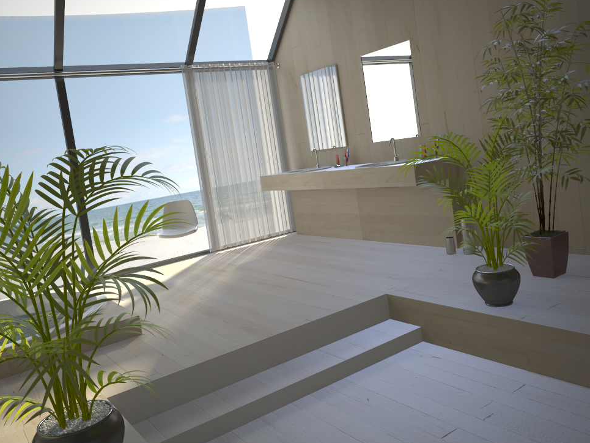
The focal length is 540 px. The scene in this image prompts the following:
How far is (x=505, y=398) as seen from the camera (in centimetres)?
260

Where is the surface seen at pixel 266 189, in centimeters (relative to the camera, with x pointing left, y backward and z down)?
(32, -621, -37)

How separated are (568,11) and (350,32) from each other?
7.35ft

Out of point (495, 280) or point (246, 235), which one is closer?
point (495, 280)

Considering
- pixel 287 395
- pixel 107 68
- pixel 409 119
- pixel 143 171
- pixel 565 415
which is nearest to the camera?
pixel 565 415

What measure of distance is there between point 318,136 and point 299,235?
4.03ft

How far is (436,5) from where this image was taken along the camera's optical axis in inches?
174

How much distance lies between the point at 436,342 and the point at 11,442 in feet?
7.48

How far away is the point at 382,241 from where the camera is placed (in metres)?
5.37

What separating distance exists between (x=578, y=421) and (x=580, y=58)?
2.42 meters

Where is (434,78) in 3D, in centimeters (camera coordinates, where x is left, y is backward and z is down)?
(-120, -460, -124)

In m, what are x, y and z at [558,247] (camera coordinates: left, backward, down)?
(-1.65, -3.39, 0.16)

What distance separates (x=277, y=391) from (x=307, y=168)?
3618 millimetres

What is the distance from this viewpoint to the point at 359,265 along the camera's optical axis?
14.8 ft

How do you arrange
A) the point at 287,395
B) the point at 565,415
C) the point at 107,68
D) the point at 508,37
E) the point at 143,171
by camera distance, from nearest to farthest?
the point at 565,415, the point at 287,395, the point at 508,37, the point at 107,68, the point at 143,171

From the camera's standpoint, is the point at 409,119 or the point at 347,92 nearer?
the point at 409,119

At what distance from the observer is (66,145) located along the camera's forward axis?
17.3ft

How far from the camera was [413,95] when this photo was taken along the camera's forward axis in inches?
191

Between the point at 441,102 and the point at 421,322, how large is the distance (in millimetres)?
2083

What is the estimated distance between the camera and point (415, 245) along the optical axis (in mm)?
4973

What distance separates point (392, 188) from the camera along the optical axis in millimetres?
5103

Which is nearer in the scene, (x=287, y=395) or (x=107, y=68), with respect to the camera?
(x=287, y=395)

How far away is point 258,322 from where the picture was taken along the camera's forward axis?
3411 mm
